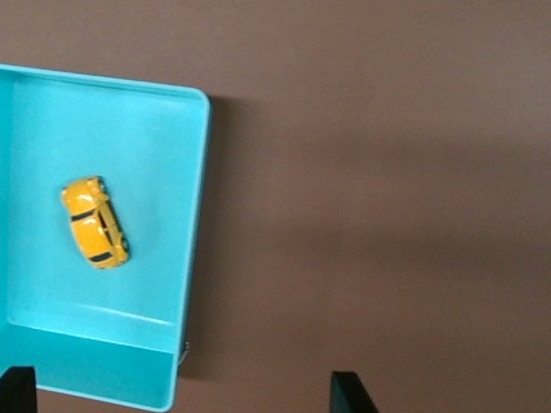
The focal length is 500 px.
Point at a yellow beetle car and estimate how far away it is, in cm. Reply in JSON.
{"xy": [96, 230], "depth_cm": 54.1}
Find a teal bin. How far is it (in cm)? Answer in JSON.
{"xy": [98, 333], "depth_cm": 60.8}
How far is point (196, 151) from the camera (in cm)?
54.4
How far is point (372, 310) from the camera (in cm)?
56.1
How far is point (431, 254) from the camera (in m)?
0.54
